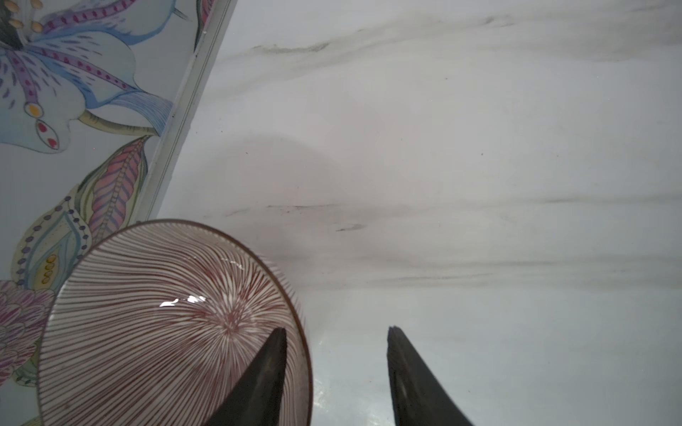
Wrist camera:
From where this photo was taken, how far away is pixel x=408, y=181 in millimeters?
144
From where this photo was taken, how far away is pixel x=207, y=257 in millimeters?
124
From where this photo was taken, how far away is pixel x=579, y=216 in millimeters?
133
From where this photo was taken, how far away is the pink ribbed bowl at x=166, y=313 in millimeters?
131
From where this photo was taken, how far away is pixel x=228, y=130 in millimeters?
157
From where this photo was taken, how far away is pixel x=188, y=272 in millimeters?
126
